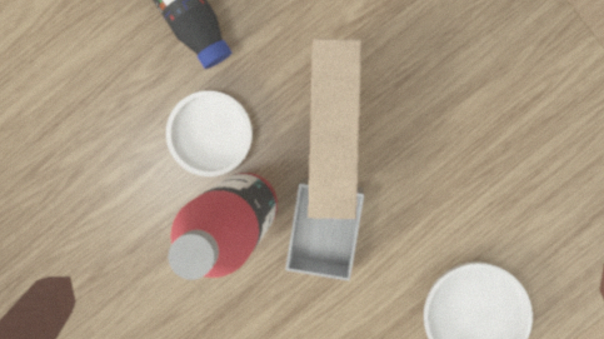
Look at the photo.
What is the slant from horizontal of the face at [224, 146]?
0 degrees
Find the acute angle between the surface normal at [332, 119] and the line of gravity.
0 degrees
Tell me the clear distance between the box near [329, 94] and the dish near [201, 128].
7cm
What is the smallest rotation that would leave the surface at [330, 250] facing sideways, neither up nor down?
90 degrees
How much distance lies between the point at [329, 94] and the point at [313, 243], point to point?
24cm
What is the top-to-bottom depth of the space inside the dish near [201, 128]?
1cm
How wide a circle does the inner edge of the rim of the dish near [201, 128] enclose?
7cm
